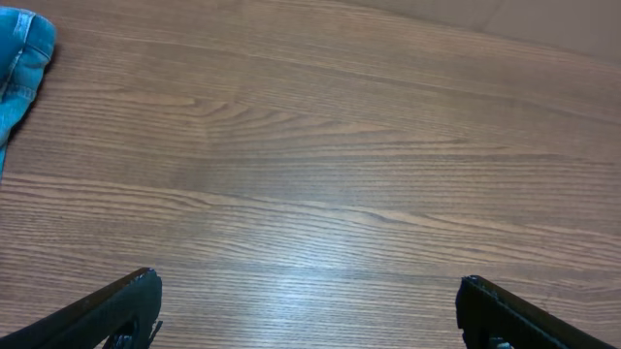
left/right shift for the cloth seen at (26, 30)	Left 29.5 centimeters.
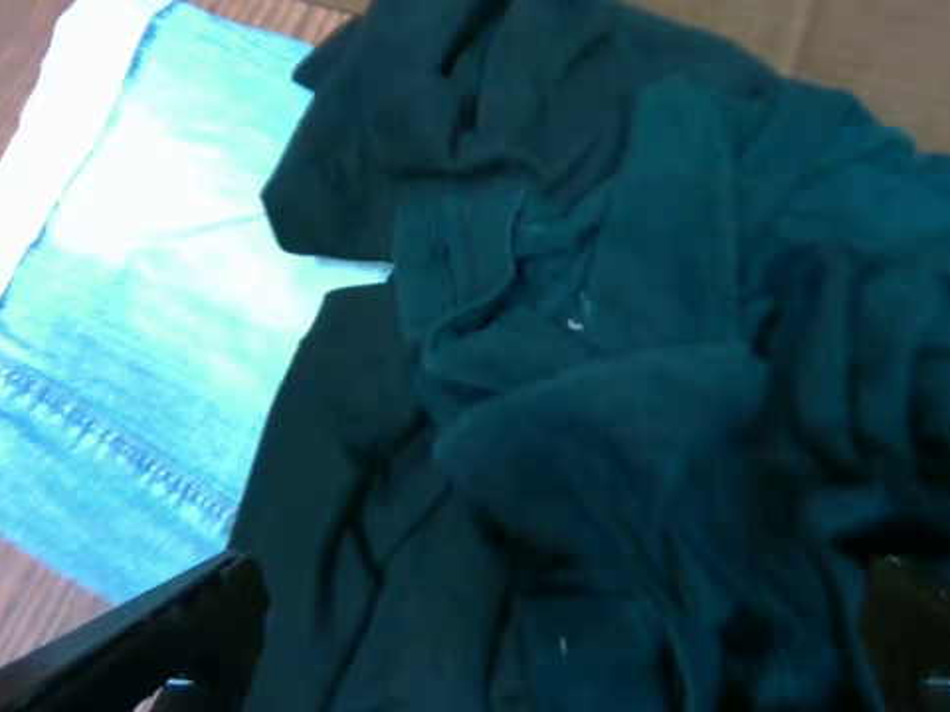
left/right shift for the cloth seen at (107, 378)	Left 17.4 centimeters.
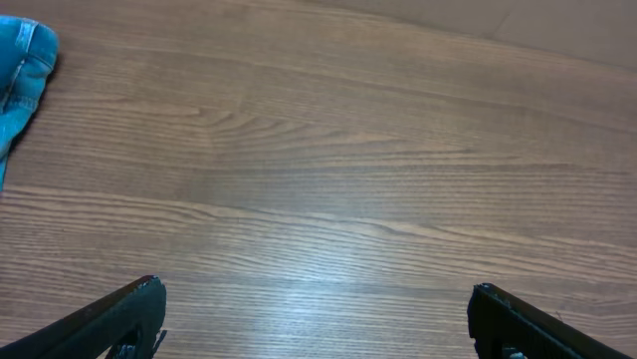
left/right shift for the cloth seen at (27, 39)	Left 29.8 centimeters.
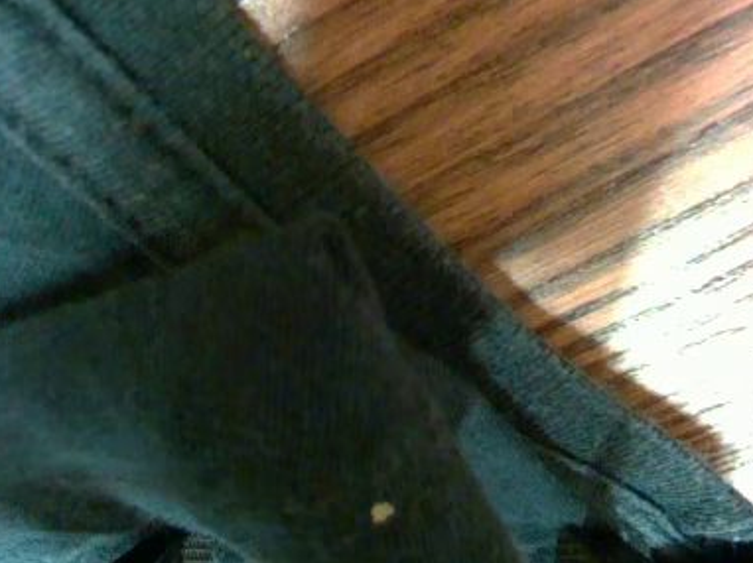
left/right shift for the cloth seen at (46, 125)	Left 2.9 centimeters.
